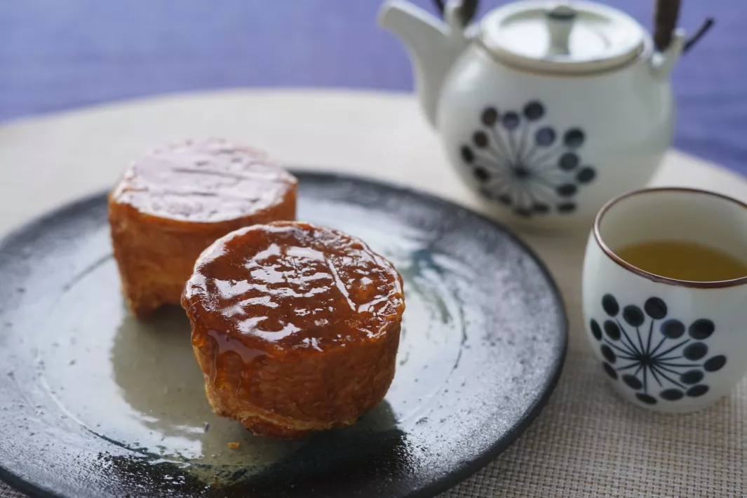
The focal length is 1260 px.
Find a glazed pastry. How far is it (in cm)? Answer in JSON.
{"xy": [294, 326], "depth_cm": 35.8}
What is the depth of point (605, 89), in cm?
44.1
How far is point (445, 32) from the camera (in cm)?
47.7
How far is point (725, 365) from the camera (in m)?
0.373
